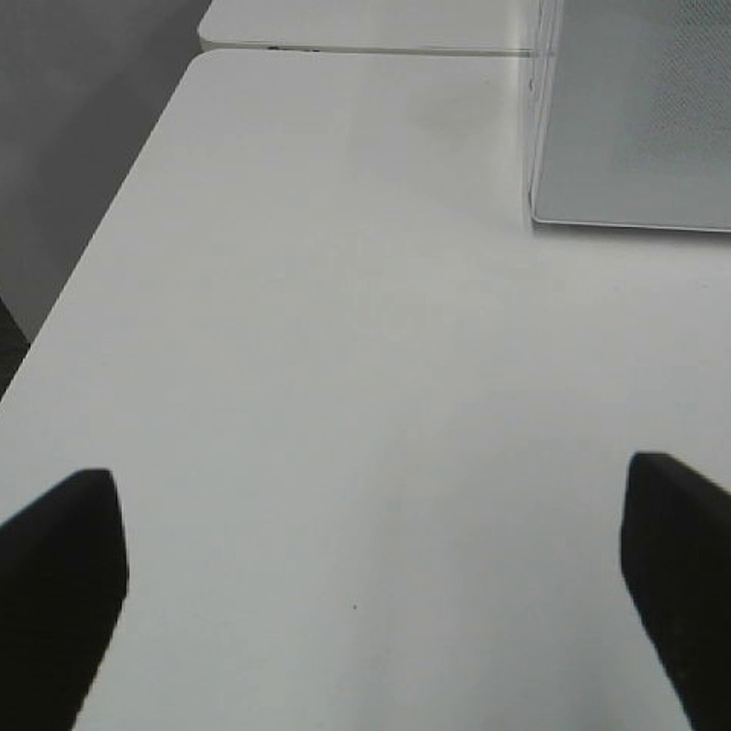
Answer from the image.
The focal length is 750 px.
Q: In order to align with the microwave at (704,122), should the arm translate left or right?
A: right
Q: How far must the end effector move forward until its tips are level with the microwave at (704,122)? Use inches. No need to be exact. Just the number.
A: 13
